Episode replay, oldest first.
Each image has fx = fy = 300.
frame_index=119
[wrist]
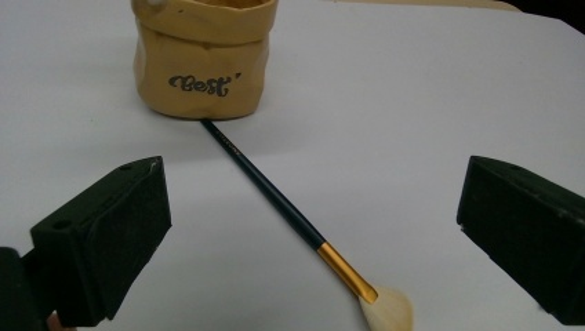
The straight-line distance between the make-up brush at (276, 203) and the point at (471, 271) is 115 mm.
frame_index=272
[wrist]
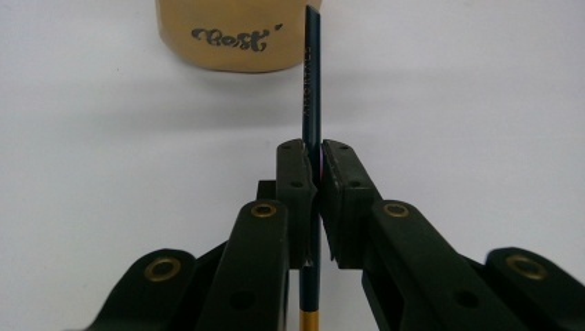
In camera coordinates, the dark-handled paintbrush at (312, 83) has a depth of 102 mm.
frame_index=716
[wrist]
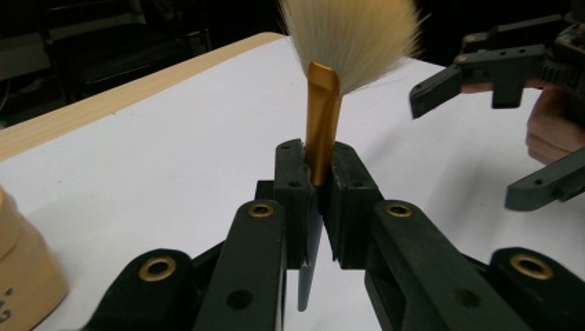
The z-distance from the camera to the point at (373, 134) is 332 mm.
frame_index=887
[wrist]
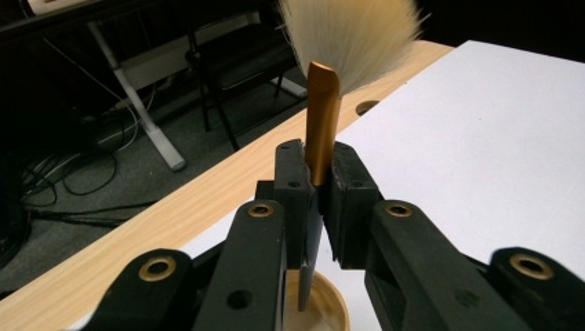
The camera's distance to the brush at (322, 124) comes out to 89 mm.
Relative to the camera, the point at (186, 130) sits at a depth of 1570 mm.
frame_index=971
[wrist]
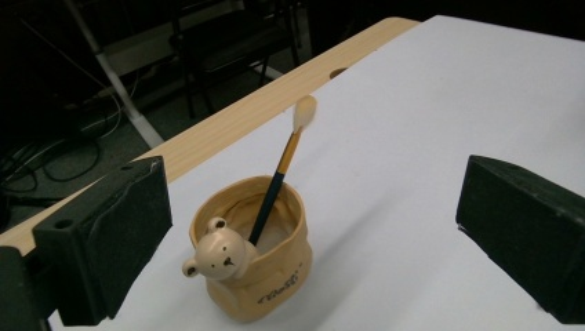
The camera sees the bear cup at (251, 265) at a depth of 173 mm.
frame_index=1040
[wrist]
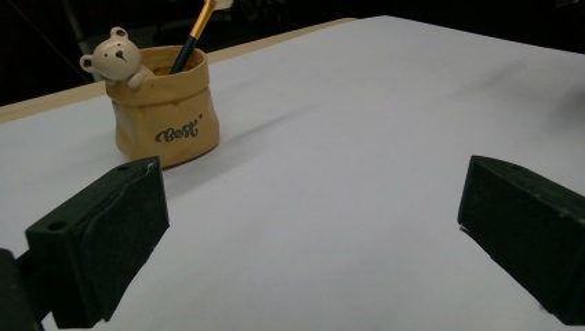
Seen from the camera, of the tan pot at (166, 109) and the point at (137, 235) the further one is the tan pot at (166, 109).
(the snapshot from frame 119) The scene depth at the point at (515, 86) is 311 mm.
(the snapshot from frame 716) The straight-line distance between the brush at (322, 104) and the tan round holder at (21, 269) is 179 mm.
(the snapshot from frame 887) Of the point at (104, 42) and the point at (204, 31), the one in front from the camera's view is the point at (104, 42).
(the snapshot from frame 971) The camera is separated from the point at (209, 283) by 217 mm.
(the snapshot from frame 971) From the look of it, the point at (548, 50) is 448 mm from the camera.
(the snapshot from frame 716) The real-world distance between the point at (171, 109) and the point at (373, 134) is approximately 237 mm.
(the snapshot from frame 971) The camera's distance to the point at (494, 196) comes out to 80 mm.
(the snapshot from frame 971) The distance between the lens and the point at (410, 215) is 271 mm.
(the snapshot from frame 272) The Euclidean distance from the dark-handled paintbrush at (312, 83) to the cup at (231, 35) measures 48 mm.
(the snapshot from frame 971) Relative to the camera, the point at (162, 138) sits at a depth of 1447 mm.
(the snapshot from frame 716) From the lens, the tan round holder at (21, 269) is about 154 mm away.
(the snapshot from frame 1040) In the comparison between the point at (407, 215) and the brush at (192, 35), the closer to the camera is the point at (407, 215).
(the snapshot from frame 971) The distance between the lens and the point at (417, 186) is 293 mm.
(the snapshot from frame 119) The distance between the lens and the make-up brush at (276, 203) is 164 mm.
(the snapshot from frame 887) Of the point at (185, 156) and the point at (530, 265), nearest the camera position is the point at (530, 265).
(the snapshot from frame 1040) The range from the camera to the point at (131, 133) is 219 mm.
